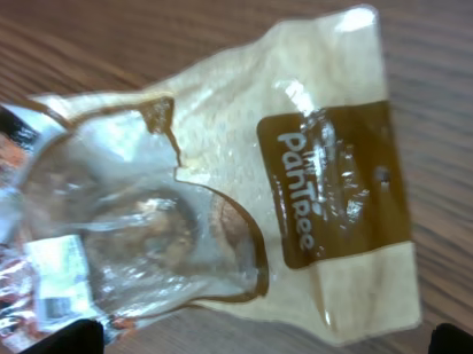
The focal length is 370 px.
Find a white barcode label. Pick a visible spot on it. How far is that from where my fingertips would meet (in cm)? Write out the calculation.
Where the fingertips would meet: at (266, 341), depth: about 9.5 cm
White barcode label: at (62, 304), depth: about 20.2 cm
Ahead = object depth - fingertip depth = 20.2 - 9.5 = 10.7 cm
Right of the fingertips: about -11.2 cm
Down from the fingertips: about 2.0 cm
Distance = sqrt(ahead^2 + right^2 + down^2) = sqrt(10.7^2 + (-11.2)^2 + 2.0^2) = 15.6 cm
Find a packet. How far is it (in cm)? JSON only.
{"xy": [200, 190], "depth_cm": 19.6}
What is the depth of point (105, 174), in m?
0.202
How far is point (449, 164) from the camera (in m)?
0.174
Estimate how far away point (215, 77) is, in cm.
19.2
